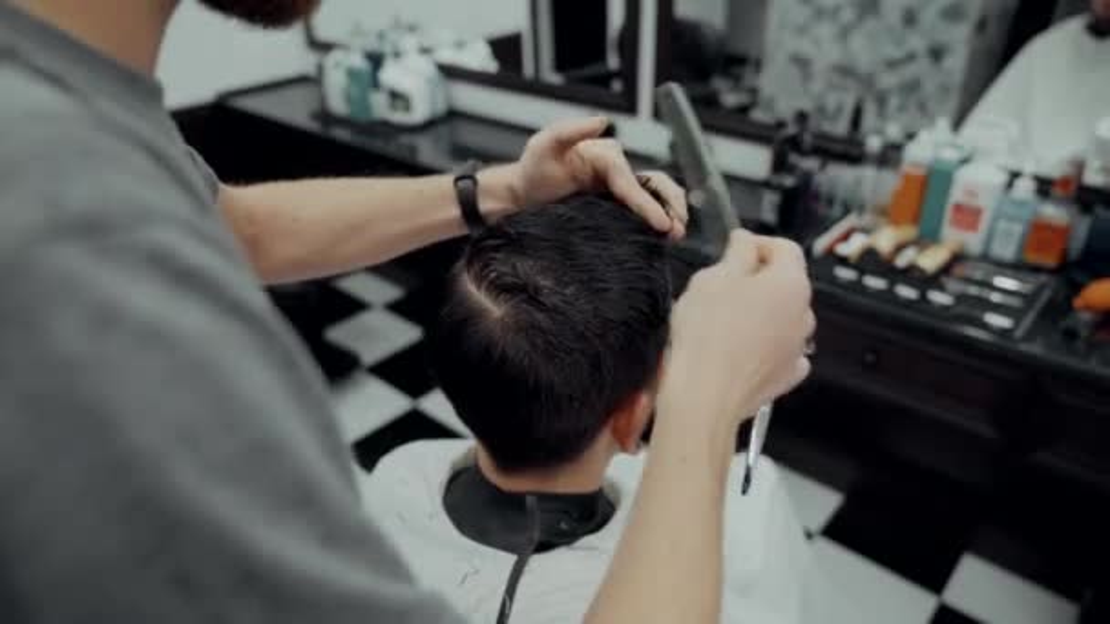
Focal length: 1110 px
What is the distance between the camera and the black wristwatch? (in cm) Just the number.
89.5
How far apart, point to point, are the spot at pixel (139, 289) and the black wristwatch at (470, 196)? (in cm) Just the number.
45.9
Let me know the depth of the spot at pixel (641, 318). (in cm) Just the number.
80.6
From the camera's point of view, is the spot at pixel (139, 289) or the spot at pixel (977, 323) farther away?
spot at pixel (977, 323)
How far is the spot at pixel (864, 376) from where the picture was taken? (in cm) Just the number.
130.4
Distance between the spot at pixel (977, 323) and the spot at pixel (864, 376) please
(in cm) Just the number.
16.1
